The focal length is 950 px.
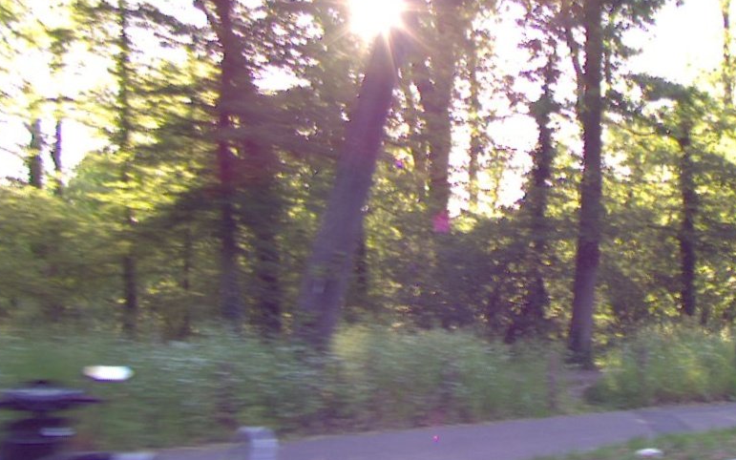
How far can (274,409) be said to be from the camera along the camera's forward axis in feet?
34.5

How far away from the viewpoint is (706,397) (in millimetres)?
15153

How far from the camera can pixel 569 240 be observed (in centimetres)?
2355

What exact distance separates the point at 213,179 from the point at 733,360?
31.3 feet

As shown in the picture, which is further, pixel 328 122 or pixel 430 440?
pixel 328 122

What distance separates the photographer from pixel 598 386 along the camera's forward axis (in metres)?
14.9

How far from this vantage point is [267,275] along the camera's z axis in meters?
21.1

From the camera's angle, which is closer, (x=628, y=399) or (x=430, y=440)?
(x=430, y=440)

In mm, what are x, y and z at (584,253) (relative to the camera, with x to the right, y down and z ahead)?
(4909, 519, 21240)

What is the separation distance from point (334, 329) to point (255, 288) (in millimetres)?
6728

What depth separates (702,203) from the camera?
25.6 metres

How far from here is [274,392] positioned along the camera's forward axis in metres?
10.6

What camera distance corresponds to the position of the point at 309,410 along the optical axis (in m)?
11.0

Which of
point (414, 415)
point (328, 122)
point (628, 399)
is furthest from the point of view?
point (328, 122)

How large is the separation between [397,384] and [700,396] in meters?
6.08

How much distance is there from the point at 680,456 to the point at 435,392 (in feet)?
11.1

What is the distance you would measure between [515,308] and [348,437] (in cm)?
1160

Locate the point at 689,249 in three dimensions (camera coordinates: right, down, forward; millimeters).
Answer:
(8769, 513, 25416)

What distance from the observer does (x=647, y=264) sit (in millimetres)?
25319

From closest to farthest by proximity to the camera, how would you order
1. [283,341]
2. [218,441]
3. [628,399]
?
[218,441]
[283,341]
[628,399]

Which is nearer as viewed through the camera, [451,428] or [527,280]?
[451,428]

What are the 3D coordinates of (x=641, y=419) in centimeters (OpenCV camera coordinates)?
(367, 243, 1235)

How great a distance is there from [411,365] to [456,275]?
8.03 metres
